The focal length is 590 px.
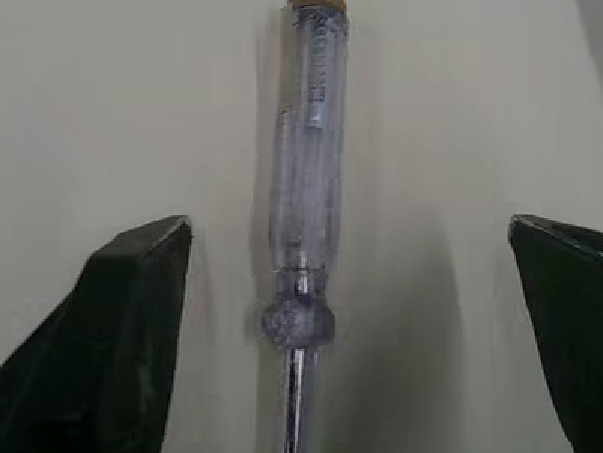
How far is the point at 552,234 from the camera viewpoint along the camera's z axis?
0.09 meters

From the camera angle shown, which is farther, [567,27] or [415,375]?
[567,27]

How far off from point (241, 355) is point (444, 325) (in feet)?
0.13

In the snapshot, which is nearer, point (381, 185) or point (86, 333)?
point (86, 333)

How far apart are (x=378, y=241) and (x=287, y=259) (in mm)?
22

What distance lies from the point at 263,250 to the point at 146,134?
0.03 m

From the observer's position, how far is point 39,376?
6.3 cm

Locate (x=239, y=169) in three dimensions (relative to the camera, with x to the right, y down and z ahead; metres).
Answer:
(-0.012, -0.011, 0.117)

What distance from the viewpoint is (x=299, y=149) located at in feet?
0.36

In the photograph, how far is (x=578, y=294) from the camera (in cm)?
7.9

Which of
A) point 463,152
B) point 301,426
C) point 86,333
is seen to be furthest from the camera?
point 463,152

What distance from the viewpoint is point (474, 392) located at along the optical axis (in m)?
0.11

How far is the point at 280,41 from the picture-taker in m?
0.12

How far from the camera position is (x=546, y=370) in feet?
0.30

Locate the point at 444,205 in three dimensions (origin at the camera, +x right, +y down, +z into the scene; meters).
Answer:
(0.029, -0.004, 0.121)

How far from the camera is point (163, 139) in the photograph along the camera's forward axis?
0.12m

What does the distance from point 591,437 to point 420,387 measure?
0.04 metres

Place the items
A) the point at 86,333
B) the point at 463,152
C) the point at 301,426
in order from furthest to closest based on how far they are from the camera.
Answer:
1. the point at 463,152
2. the point at 301,426
3. the point at 86,333

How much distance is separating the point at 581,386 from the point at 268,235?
0.06 m

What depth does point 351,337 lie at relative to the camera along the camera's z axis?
0.368ft

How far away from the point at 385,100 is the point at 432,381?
5.7 centimetres

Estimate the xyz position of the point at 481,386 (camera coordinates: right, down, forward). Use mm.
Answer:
(34, 30, 113)
